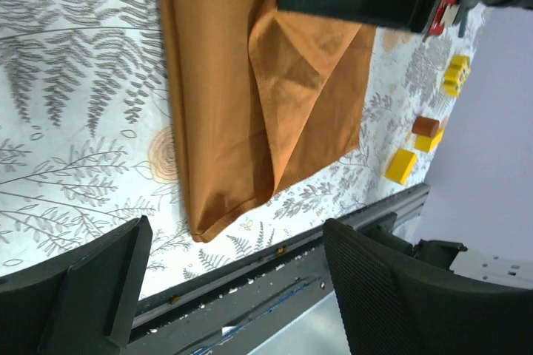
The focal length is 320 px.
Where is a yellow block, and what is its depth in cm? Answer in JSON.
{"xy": [404, 159], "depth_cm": 48.9}
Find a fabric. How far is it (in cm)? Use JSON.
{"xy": [269, 66], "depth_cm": 22.9}
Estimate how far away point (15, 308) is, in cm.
6.1
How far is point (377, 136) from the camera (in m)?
0.422
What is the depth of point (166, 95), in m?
0.189
